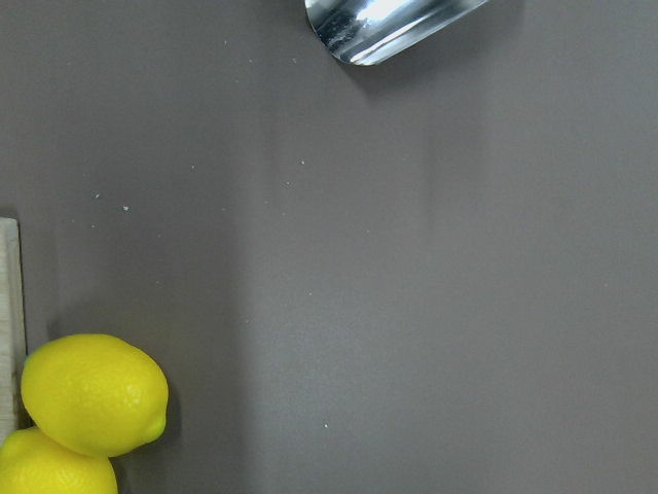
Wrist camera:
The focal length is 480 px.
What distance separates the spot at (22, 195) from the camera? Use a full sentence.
Seen from the camera, the spot at (22, 195) lies at a depth of 31.1 centimeters.
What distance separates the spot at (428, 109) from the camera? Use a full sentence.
Seen from the camera, the spot at (428, 109) lies at a depth of 30.5 centimeters.
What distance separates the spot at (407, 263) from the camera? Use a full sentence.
Seen from the camera, the spot at (407, 263) lies at a depth of 31.9 centimeters.
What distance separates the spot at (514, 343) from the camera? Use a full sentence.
Seen from the camera, the spot at (514, 343) lies at a depth of 32.8 centimeters.
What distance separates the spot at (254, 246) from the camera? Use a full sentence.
Seen from the camera, the spot at (254, 246) lies at a depth of 31.6 centimeters.
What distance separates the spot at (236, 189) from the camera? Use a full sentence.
Seen from the camera, the spot at (236, 189) lies at a depth of 31.1 centimeters.
